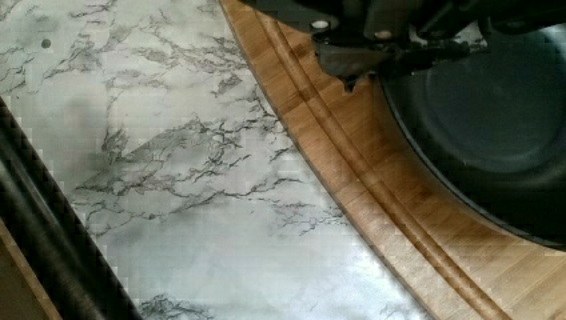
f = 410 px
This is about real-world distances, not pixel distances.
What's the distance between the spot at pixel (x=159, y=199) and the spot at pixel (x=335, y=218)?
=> 4.0 inches.
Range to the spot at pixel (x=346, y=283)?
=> 8.9 inches.
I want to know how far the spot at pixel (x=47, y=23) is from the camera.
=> 10.1 inches.
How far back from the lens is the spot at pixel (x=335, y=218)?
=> 9.1 inches.
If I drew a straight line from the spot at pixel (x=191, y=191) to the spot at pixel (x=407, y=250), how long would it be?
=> 4.8 inches.
